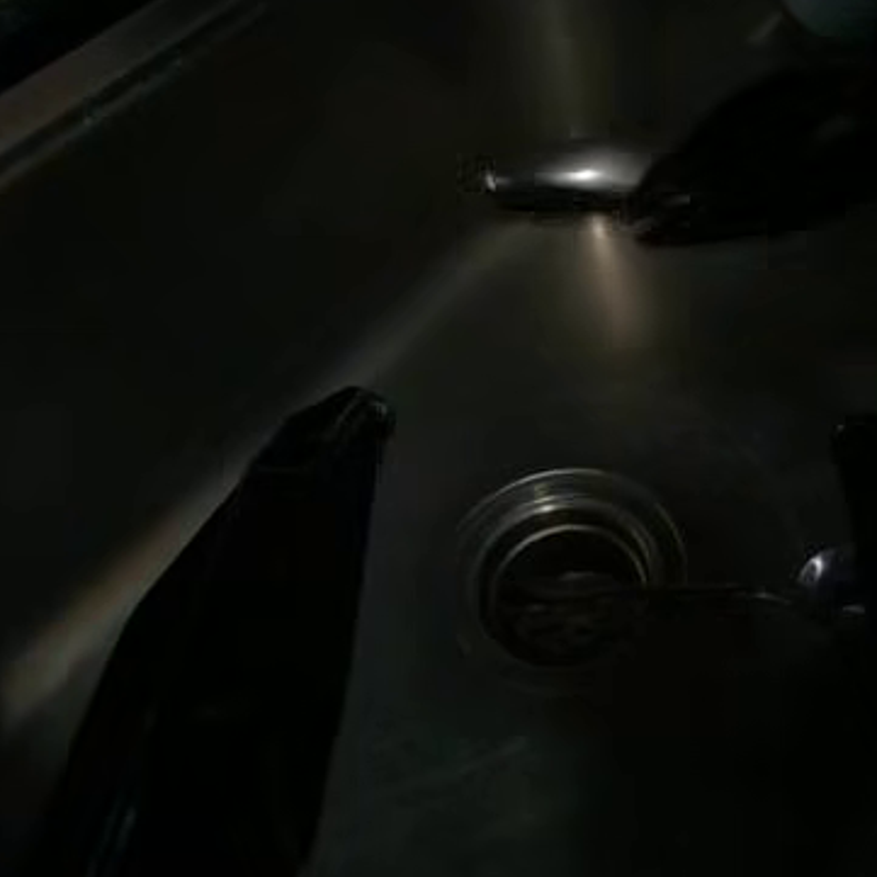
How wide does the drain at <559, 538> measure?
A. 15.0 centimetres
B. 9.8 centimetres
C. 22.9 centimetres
B. 9.8 centimetres
